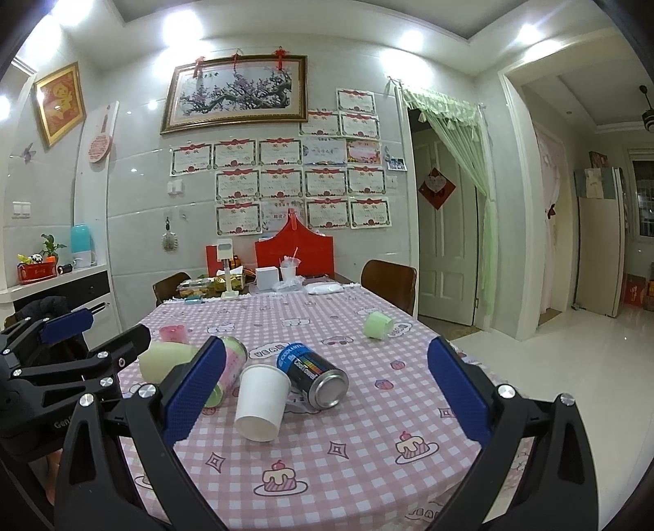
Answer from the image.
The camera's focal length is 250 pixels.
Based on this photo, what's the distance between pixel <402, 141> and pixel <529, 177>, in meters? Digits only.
1.13
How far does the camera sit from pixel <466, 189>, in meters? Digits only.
1.99
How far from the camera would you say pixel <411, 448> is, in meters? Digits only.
0.22
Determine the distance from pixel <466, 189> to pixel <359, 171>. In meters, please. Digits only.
1.19
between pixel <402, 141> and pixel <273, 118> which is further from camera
pixel <402, 141>
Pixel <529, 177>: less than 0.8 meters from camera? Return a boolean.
false
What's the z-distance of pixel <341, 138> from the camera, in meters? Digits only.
1.48
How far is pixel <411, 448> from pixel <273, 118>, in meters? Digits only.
1.66
